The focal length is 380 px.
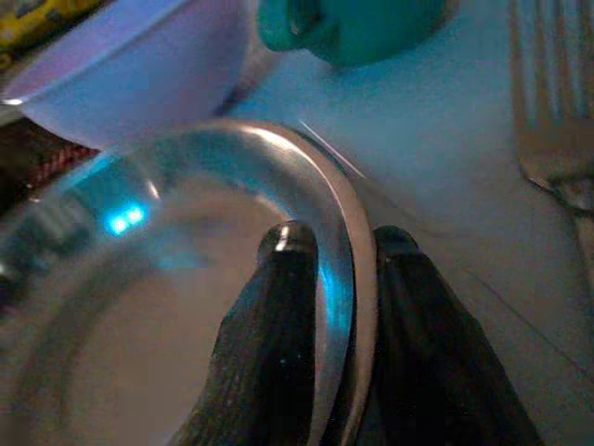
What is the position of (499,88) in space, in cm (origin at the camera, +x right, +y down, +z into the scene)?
(7.7, -4.9, 14.1)

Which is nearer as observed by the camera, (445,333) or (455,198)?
(445,333)

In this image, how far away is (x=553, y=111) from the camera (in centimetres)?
12.3

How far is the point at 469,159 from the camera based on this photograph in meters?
0.128

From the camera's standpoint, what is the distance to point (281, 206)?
0.473 ft

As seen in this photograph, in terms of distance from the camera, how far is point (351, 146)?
155mm

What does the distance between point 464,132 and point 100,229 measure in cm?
16.1

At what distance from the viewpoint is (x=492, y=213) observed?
4.40 inches

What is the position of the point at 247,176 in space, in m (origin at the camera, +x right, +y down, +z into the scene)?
(-0.020, -0.017, 0.154)

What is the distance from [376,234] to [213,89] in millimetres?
132

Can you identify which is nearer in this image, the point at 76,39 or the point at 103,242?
the point at 103,242

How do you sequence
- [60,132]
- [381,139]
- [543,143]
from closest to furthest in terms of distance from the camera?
[543,143] < [381,139] < [60,132]

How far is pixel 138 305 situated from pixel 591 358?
149 millimetres

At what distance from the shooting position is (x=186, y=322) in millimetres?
137

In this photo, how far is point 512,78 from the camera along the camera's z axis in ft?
0.460

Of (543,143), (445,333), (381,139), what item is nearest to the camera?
(445,333)

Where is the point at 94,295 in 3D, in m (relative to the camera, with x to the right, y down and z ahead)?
(-0.089, 0.034, 0.166)

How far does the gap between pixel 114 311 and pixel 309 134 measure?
0.376 ft

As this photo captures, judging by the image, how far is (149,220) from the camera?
0.570ft

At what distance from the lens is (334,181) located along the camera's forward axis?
0.113 m

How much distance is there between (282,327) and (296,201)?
0.249 feet

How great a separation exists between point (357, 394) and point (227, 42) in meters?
0.171

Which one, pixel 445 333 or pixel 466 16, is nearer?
pixel 445 333
